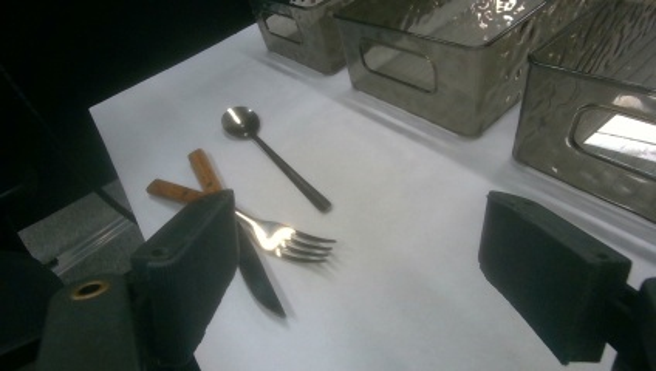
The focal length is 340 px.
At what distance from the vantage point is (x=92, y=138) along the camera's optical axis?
1.184 meters

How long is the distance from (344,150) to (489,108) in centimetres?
11.7

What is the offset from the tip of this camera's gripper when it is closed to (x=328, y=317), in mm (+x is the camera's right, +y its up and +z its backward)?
(-8, -70, -81)

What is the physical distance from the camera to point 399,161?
0.266 meters

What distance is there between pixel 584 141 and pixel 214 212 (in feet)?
0.669

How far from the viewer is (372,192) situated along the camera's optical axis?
0.824 feet

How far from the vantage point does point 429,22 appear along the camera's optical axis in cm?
38.1

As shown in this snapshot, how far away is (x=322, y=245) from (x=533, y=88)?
160 millimetres

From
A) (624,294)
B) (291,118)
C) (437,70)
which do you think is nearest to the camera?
(624,294)

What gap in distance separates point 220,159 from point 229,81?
16.1 centimetres

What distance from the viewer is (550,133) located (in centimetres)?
20.0

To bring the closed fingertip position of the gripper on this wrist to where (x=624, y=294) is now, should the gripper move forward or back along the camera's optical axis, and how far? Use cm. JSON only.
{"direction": "back", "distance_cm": 4.8}

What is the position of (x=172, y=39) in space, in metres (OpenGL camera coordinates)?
(-0.505, 0.477, -1.090)

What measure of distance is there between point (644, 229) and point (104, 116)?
1.833 ft

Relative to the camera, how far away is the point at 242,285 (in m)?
0.223

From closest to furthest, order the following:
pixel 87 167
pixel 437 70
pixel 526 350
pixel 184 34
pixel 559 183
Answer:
pixel 526 350, pixel 559 183, pixel 437 70, pixel 184 34, pixel 87 167

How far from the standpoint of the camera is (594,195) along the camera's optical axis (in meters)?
0.201

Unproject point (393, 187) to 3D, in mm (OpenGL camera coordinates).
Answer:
(49, -2, -249)

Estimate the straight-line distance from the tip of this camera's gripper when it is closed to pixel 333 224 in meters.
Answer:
0.128

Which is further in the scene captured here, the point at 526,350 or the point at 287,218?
the point at 287,218

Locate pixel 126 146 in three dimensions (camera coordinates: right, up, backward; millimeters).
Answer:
(-231, 45, -384)

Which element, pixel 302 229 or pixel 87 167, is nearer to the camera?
pixel 302 229

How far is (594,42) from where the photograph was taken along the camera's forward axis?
0.229 meters

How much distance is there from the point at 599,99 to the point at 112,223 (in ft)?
5.044

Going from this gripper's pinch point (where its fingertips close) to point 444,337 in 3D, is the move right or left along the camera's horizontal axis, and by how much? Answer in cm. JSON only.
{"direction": "right", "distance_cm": 5.1}

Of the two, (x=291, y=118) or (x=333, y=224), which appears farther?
(x=291, y=118)

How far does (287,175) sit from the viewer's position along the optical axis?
285mm
